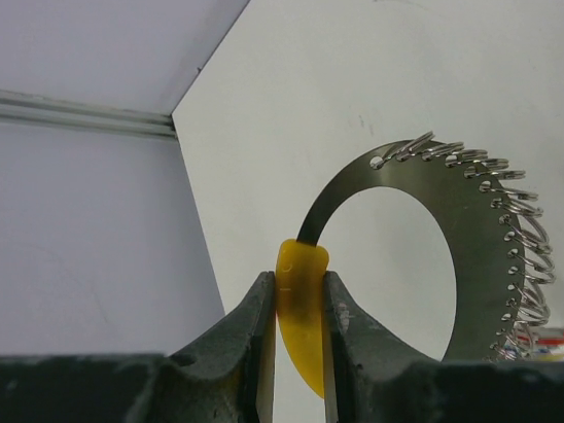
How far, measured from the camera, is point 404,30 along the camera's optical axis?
0.357m

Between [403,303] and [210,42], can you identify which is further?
[210,42]

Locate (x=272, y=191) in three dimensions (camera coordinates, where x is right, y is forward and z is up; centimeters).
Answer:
(-1.2, 50.3, 2.4)

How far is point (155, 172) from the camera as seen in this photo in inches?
27.33

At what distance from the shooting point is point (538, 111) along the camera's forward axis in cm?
27.6

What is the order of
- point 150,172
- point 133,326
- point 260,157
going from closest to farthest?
point 260,157 < point 133,326 < point 150,172

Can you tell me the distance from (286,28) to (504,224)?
41.4cm

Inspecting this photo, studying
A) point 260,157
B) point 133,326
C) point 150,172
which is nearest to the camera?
point 260,157

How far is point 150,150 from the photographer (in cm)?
70.8

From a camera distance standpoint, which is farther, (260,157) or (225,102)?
(225,102)

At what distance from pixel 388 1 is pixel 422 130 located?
128 mm

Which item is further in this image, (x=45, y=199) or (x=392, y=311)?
(x=45, y=199)

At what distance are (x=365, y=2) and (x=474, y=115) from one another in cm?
16.6

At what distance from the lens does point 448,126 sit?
1.078 feet

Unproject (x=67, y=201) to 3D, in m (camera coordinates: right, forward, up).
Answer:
(-0.304, 0.585, 0.014)

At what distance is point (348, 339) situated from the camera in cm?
8.2

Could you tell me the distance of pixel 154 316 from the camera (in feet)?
1.910

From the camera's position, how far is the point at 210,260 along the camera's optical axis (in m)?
0.676

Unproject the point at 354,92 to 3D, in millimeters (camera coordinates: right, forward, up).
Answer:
(73, 402, 119)

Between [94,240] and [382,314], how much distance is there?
419 mm

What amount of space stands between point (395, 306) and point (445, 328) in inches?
2.01

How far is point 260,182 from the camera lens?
0.521 metres

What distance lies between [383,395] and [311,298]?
95 mm
